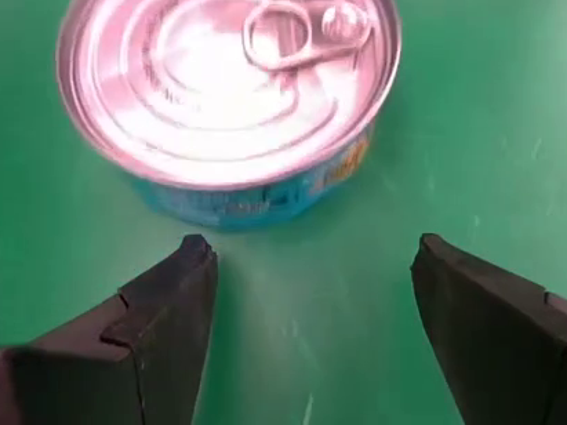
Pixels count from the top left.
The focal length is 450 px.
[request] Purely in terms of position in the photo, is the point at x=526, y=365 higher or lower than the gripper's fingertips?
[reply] lower
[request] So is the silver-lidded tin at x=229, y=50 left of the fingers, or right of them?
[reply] left
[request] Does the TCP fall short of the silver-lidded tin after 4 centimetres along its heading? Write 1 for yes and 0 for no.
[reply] 0
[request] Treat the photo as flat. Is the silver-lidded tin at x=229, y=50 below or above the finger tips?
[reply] above
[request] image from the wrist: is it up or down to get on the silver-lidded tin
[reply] up
